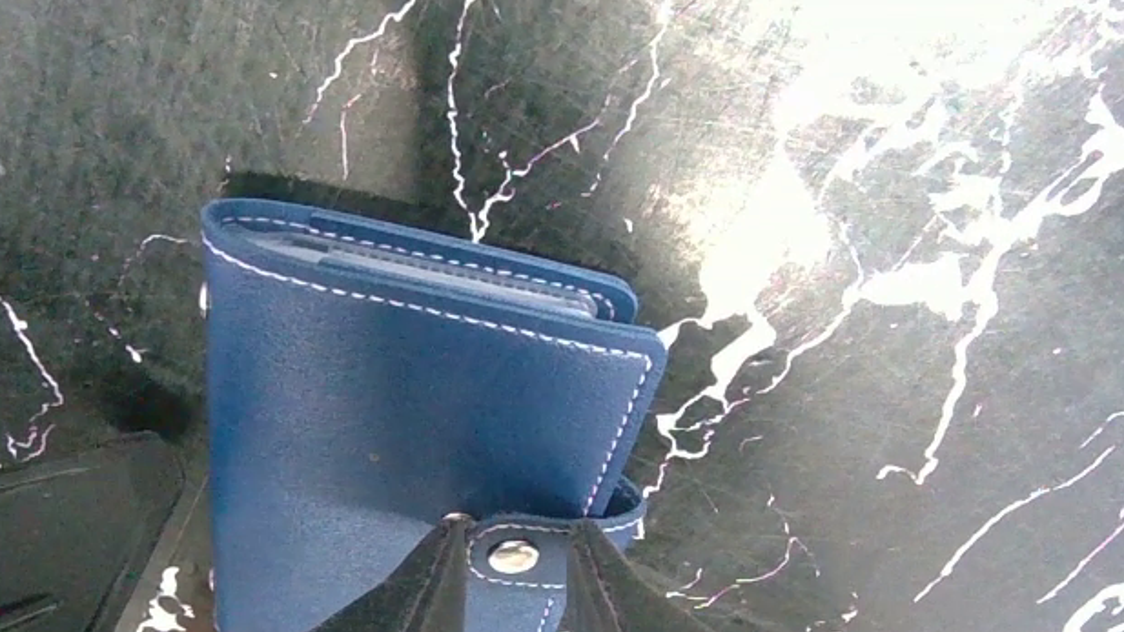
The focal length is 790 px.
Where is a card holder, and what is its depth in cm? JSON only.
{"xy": [429, 394], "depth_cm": 13.4}
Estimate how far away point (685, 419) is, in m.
0.159
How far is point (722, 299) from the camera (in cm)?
14.2
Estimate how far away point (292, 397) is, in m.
0.135
